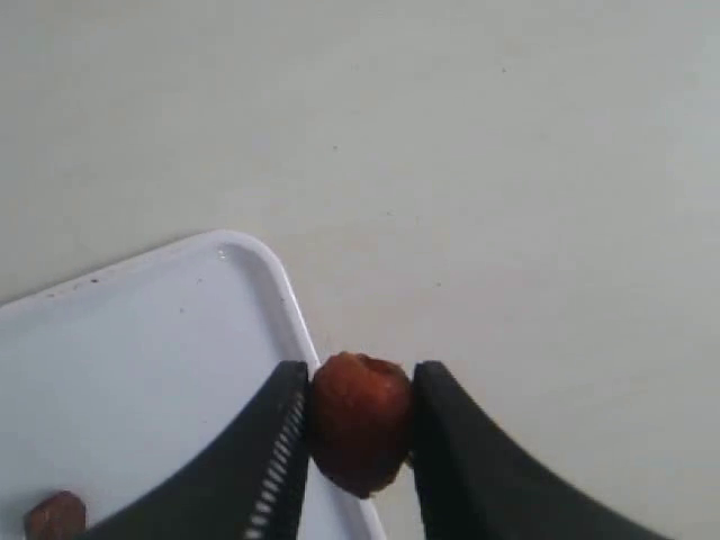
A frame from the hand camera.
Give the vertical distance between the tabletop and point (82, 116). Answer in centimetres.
0.0 centimetres.
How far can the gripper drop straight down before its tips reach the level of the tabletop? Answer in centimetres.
15.5 centimetres.
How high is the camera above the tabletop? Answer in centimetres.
27.3 centimetres.
